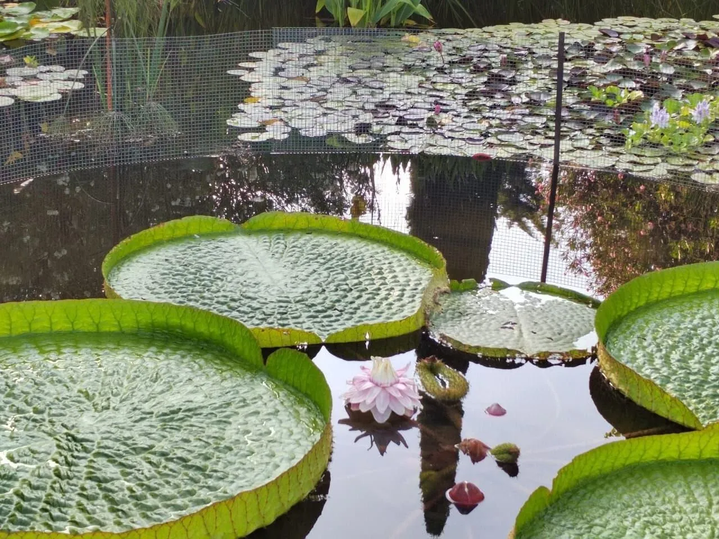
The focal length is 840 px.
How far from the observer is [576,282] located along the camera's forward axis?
3.03 m

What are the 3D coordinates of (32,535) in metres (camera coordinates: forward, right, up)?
(1.51, -0.59, -0.48)

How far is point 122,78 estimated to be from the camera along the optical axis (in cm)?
439

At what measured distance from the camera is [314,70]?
5.05 meters

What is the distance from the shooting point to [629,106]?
4.65 meters

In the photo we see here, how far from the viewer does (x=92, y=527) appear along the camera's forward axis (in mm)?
1597

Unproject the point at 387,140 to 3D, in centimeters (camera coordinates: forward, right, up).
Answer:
(450, 15, 69)

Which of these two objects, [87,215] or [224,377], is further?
[87,215]

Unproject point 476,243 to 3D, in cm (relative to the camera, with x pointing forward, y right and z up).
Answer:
(338, 47, 10)

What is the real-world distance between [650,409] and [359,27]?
4.80 m

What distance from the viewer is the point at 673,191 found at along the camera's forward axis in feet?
13.0

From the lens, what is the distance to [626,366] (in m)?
2.15

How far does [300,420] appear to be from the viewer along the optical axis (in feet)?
6.48

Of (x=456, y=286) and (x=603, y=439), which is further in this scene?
(x=456, y=286)

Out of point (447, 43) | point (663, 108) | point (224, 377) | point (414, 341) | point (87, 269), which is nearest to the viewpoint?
point (224, 377)

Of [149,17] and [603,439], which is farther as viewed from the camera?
[149,17]

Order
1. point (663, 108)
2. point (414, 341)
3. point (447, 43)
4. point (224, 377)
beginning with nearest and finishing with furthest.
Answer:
point (224, 377) < point (414, 341) < point (663, 108) < point (447, 43)

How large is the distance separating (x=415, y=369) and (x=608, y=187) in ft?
6.64

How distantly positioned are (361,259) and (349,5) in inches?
182

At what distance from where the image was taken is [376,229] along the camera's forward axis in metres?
2.95

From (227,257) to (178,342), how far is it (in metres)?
0.60

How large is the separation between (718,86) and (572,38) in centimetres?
139

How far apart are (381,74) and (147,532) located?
3927 mm
